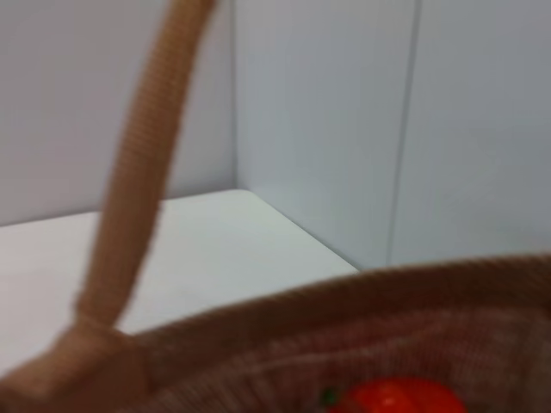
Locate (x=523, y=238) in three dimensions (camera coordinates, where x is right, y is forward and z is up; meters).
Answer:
(0.197, 0.428, -0.025)

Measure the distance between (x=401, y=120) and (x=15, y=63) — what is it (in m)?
0.51

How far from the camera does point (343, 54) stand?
61.2 centimetres

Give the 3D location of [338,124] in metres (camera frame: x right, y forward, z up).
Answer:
(0.071, 0.643, 0.103)

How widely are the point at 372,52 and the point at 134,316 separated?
1.235ft

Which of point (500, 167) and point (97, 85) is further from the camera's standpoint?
point (97, 85)

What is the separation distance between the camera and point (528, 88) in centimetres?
40.3

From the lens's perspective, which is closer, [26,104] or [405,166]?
[405,166]

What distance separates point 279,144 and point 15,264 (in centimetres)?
39.1

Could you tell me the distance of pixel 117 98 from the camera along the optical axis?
78.4cm

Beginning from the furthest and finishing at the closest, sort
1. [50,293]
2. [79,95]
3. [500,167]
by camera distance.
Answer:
[79,95] > [50,293] > [500,167]

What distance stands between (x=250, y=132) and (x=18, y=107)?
13.66 inches

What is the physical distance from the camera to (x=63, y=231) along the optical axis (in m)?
0.74

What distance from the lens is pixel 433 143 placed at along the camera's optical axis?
50.0cm

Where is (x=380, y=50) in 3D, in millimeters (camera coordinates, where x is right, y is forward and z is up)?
(104, 549, 165)

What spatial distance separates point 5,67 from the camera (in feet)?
2.27

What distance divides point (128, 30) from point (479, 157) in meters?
0.54

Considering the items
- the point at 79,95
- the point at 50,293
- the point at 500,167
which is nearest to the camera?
the point at 500,167

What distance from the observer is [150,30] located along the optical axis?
30.58 inches

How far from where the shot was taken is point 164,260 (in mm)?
669

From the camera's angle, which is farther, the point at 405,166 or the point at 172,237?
the point at 172,237

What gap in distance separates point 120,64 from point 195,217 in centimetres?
24.8

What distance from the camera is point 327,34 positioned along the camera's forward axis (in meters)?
0.63
